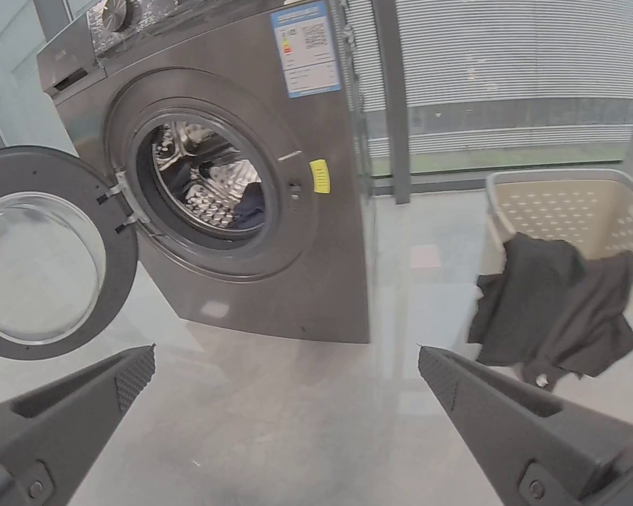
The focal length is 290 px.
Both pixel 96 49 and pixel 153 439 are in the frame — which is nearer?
pixel 96 49

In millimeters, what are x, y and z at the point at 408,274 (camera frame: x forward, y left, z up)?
(856, -278, -69)

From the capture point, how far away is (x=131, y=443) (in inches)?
22.25

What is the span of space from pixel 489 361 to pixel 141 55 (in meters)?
0.79

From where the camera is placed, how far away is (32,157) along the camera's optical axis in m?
0.33

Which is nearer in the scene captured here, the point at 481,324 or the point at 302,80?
the point at 302,80

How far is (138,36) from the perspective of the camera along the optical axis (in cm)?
27.9

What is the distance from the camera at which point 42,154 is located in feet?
1.14

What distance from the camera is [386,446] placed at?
20.55 inches

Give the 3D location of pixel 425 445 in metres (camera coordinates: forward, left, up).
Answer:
(0.508, -0.221, -0.385)

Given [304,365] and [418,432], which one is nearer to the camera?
[418,432]

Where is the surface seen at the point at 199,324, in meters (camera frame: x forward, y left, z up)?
(0.840, 0.359, -0.230)

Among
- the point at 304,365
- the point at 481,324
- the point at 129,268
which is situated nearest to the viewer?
the point at 481,324

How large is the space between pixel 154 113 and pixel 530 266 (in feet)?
2.08

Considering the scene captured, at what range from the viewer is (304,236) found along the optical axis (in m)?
0.50

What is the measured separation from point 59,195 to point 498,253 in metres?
0.80

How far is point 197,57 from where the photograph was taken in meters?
0.30

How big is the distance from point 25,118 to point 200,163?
1.68m

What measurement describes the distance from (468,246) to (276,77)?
826 mm

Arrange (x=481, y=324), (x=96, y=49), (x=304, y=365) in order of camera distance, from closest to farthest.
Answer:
(x=96, y=49) → (x=481, y=324) → (x=304, y=365)

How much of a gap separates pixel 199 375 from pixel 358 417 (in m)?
0.41

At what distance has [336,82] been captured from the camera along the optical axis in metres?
0.31

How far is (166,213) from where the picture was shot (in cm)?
57.8
